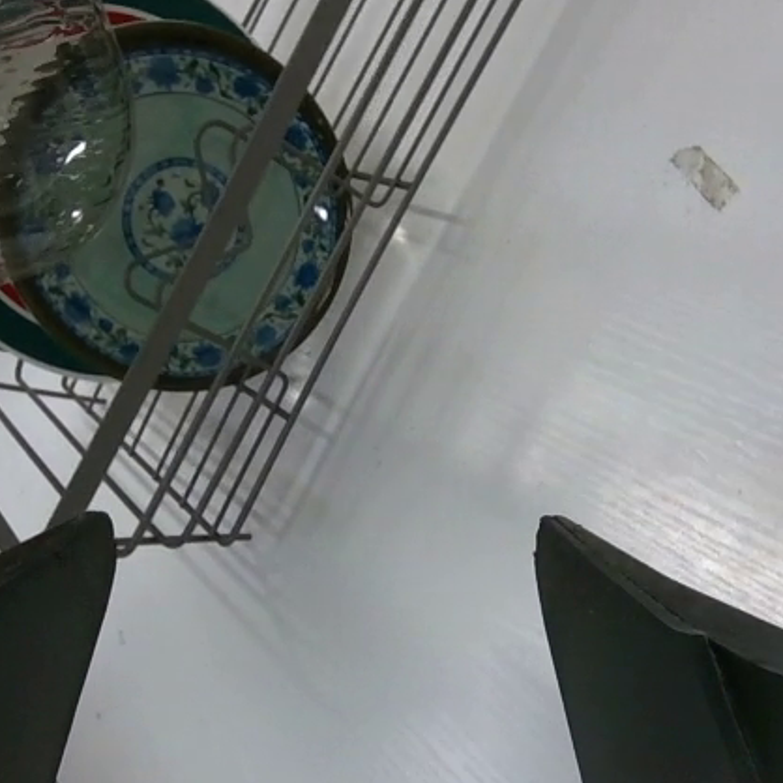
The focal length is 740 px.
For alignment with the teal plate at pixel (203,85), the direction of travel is left.
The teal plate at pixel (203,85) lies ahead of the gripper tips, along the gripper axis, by 22.8 cm.
